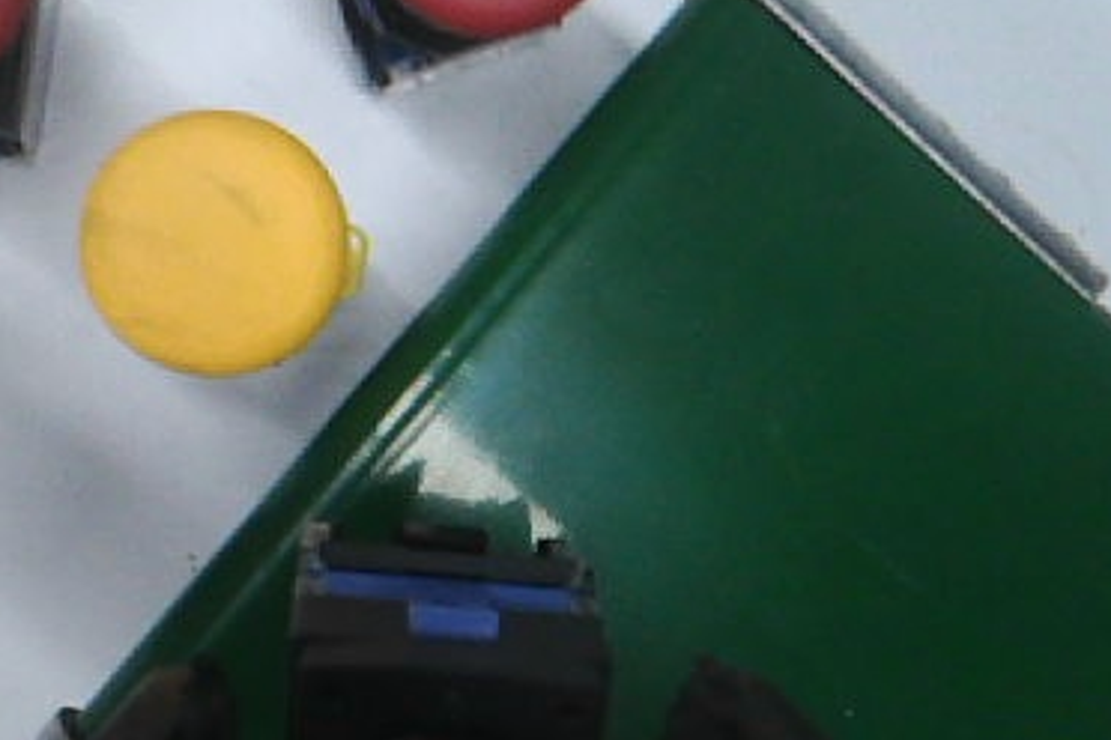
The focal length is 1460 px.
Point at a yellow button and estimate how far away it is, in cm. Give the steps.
Position in the image: (222, 252)
Edges: (120, 148), (310, 338)
Size in pixels = √((310 − 120)² + (338 − 148)²) = 269 px
Real size ≈ 3.7 cm
Depth = focal length × real size ÷ size in pixels = 1460 × 3.7 ÷ 269 = 20.1 cm
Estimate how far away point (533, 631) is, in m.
0.139
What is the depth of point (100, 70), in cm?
27.3
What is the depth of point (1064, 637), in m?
0.235
